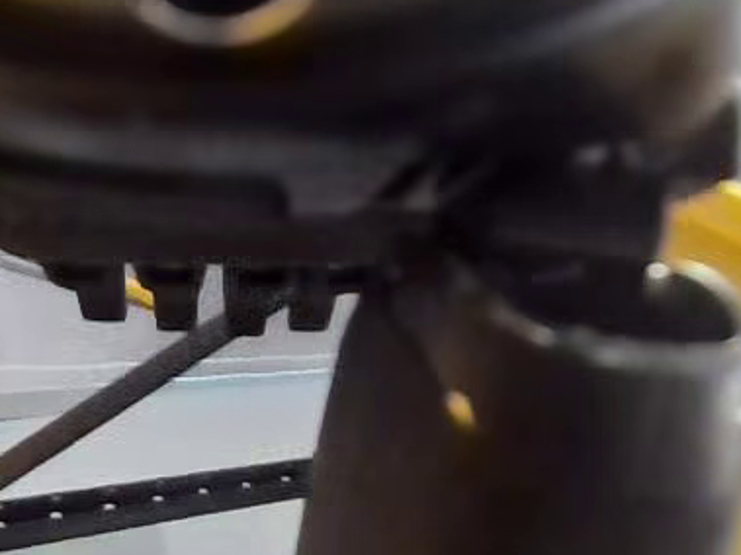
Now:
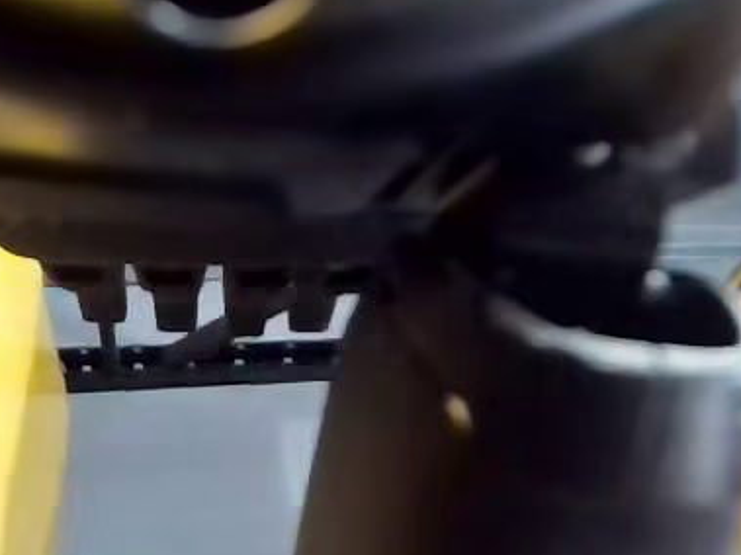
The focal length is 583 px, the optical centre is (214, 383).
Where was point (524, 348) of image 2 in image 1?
on the gripper
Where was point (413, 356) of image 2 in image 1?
on the gripper
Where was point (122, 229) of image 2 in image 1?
on the gripper
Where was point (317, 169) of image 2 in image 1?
on the gripper
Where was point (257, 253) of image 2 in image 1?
on the gripper
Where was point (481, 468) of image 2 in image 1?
on the gripper
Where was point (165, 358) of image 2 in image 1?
out of view
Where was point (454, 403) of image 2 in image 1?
on the gripper
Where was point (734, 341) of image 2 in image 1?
on the gripper
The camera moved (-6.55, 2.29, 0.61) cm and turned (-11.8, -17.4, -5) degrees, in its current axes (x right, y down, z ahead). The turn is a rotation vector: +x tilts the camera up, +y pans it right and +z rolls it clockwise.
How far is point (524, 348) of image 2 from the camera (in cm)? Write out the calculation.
Match in image 1: it moves with the camera, so can't triangulate
Depth by eye ≈ 4.4 cm
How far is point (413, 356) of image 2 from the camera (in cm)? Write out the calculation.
Match in image 1: it moves with the camera, so can't triangulate
Depth by eye ≈ 5.2 cm
